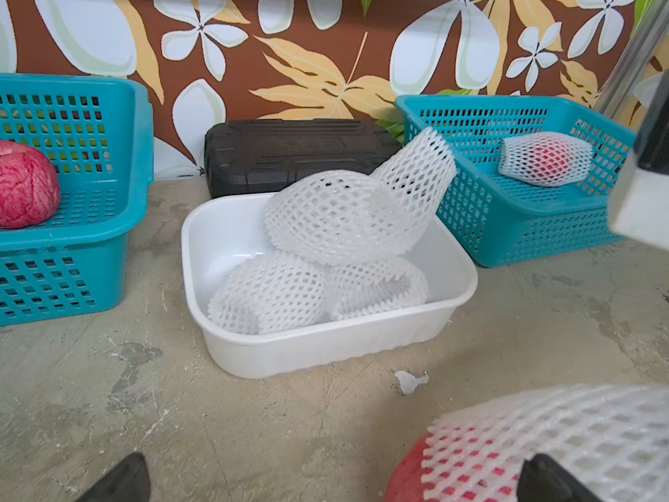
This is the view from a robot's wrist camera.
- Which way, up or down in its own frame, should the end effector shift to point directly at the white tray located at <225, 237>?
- Down.
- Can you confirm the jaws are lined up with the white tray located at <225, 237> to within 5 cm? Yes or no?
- No.
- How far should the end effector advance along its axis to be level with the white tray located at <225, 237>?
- 27.5 cm.
